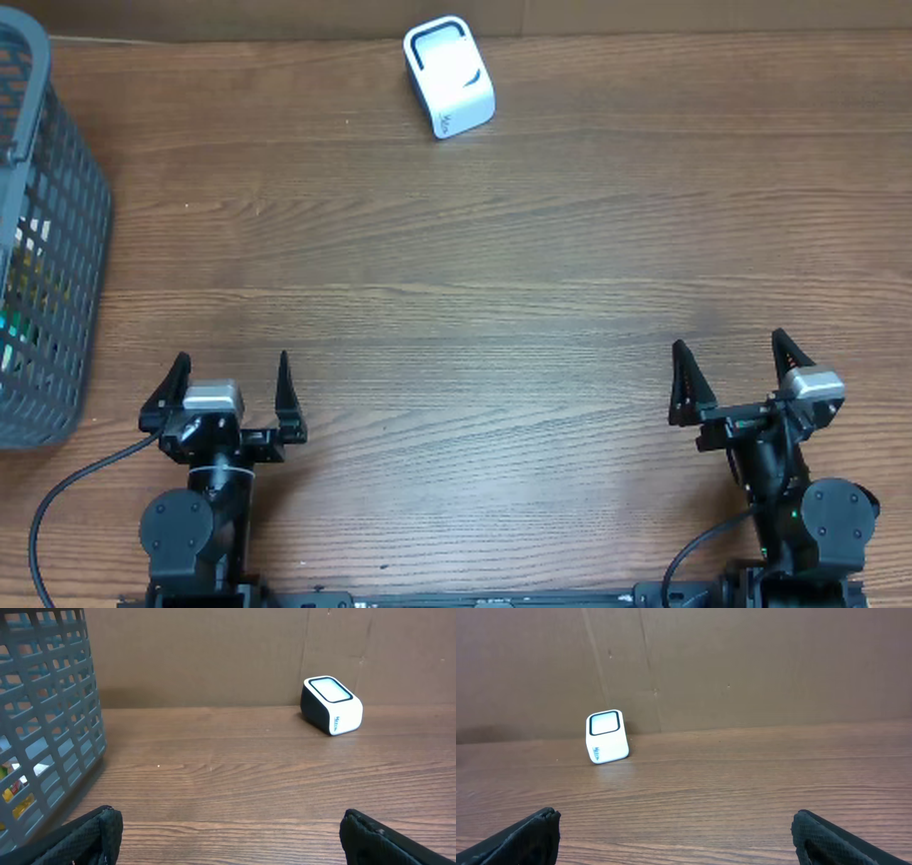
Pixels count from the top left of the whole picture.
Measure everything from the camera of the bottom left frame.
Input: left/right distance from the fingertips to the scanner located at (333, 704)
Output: Right 20.8 cm
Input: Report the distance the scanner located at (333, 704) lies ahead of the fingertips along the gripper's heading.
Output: 37.3 cm
